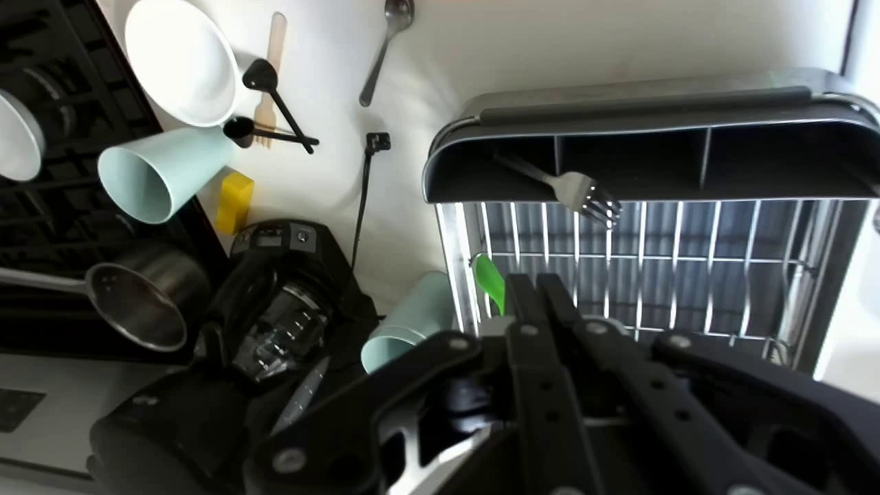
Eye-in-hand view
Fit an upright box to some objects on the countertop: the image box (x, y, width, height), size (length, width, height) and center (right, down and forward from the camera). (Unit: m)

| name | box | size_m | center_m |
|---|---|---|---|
| yellow sponge | [214, 172, 40, 63] | [0.080, 0.033, 0.028] | [-0.265, -0.058, 0.659] |

